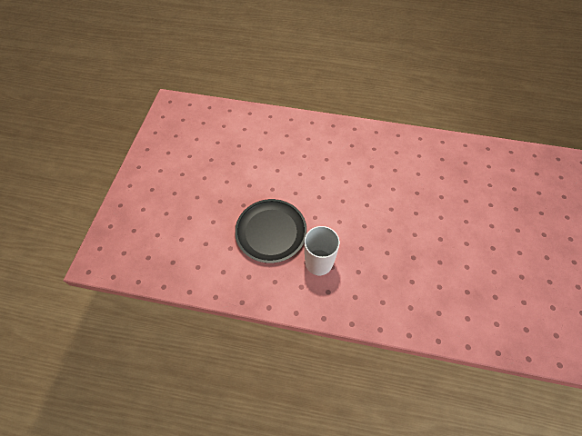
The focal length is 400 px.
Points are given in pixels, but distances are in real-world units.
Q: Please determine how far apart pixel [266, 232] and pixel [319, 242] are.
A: 11 cm
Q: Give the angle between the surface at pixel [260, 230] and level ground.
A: 0 degrees
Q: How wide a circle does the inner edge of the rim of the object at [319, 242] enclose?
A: 6 cm
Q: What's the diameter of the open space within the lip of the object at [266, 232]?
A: 13 cm
